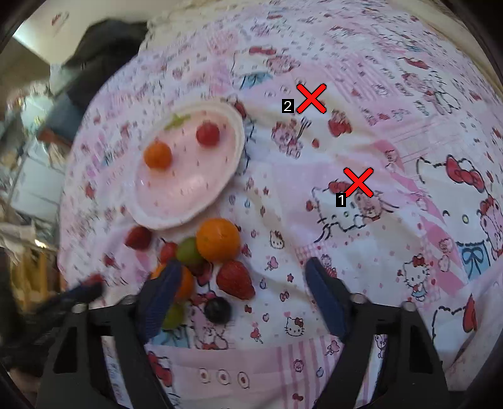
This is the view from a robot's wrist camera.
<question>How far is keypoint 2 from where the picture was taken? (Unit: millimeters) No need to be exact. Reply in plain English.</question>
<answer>It's 194 mm away.</answer>
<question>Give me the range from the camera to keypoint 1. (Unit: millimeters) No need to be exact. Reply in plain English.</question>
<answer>That's 153 mm.</answer>
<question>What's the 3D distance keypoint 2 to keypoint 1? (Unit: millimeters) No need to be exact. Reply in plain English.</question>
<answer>119 mm</answer>
